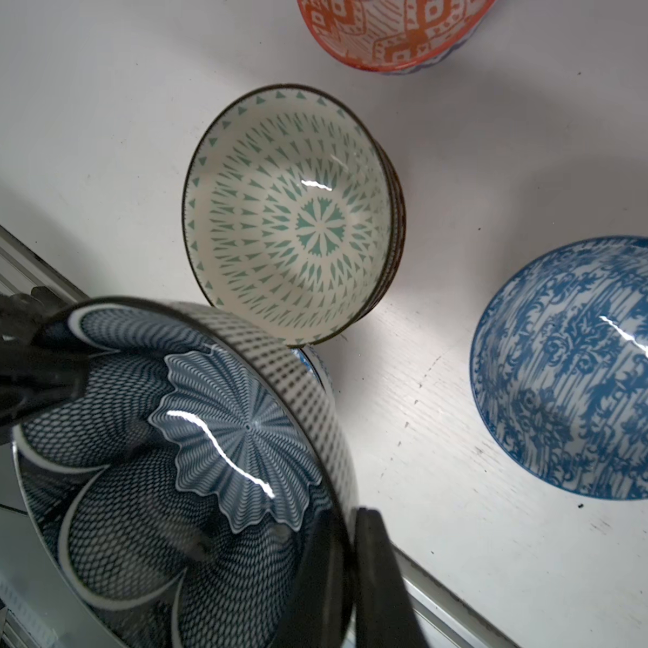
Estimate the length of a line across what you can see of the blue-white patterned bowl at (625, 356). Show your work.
True size ≈ 11.5 cm
Edge pixels: (623, 236), (623, 498)
Apparent size = 498 - 236 = 262 px
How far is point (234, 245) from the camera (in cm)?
21.5
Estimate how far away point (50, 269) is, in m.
0.400
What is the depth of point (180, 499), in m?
0.140
